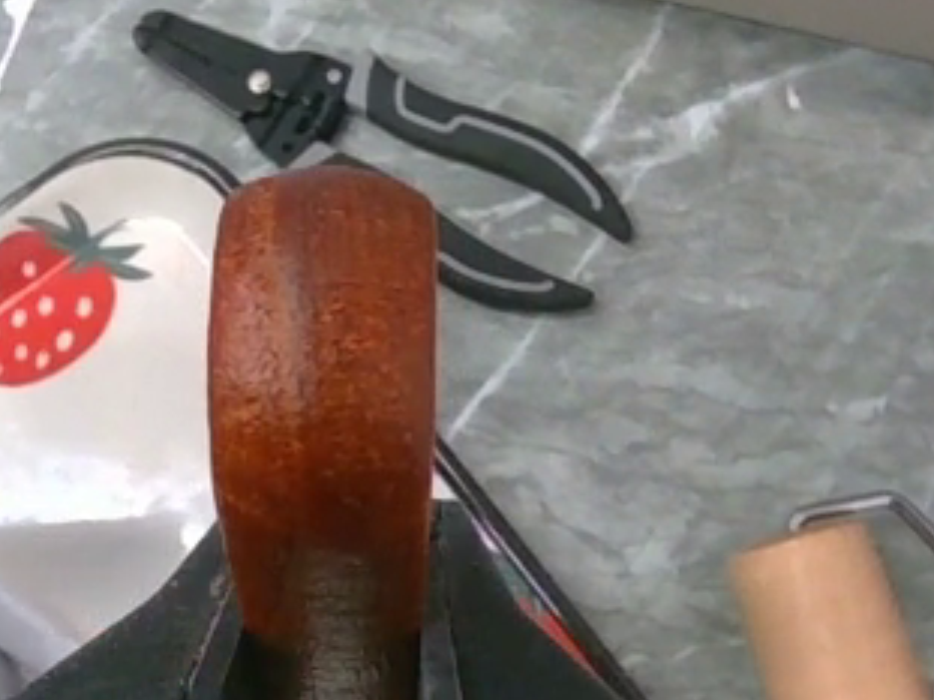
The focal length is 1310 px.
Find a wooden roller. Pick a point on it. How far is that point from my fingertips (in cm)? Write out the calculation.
Where the fingertips would meet: at (354, 527), depth ~ 14.9 cm
Wooden roller: at (836, 629), depth ~ 33.5 cm
Forward = object depth - fingertip depth = 33.5 - 14.9 = 18.6 cm
Right of the fingertips ~ 11.7 cm
Down from the fingertips ~ 5.0 cm
Straight-line distance = sqrt(forward**2 + right**2 + down**2) = sqrt(18.6**2 + 11.7**2 + 5.0**2) = 22.5 cm
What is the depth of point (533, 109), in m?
0.423
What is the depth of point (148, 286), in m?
0.416
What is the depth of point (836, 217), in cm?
40.4
